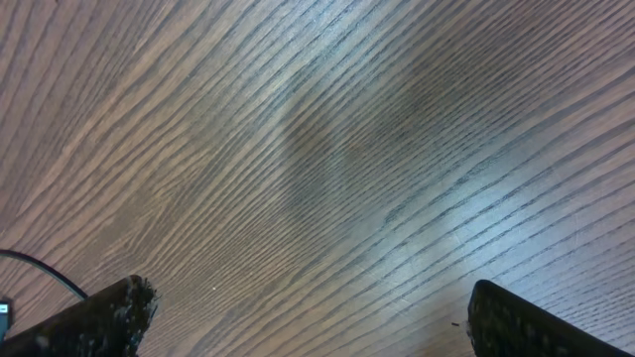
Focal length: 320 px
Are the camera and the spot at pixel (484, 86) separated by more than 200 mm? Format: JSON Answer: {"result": false}
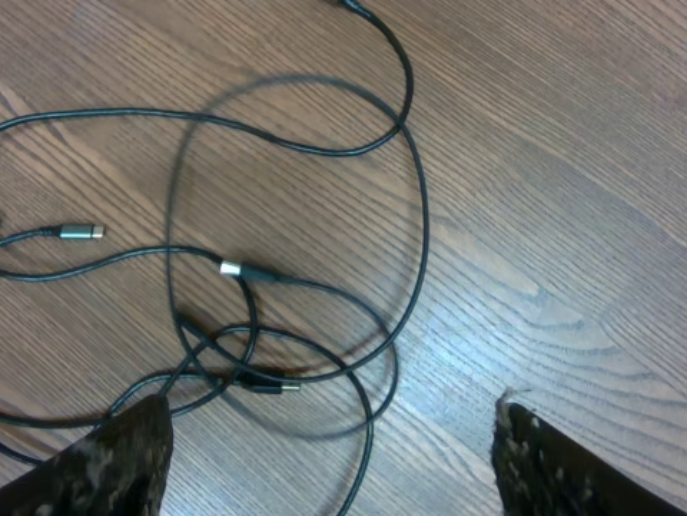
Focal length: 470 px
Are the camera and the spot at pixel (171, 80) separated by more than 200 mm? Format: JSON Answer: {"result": true}
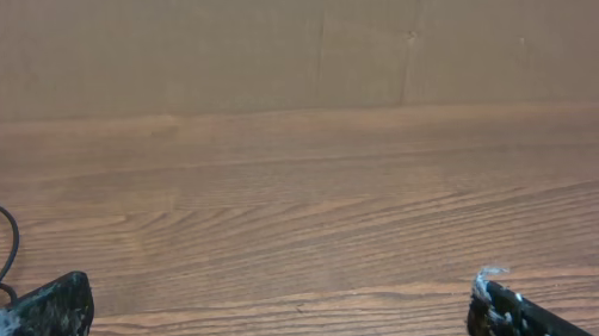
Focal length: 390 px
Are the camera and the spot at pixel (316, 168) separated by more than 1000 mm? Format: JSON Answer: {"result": false}
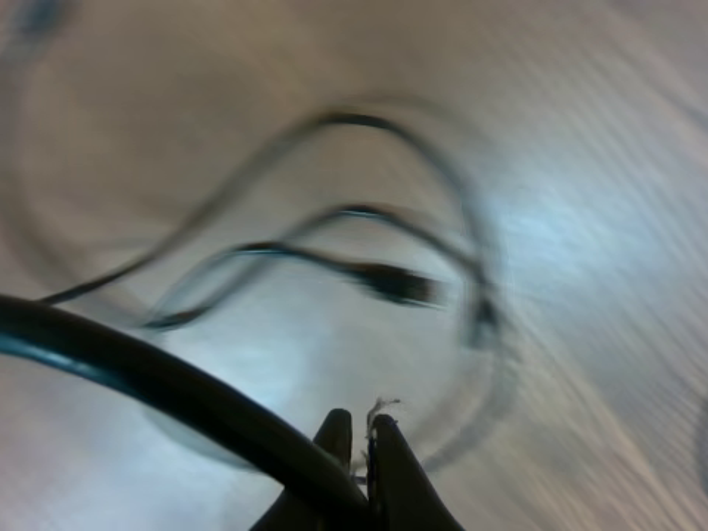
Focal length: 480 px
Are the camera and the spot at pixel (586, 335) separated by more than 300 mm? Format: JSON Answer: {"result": false}
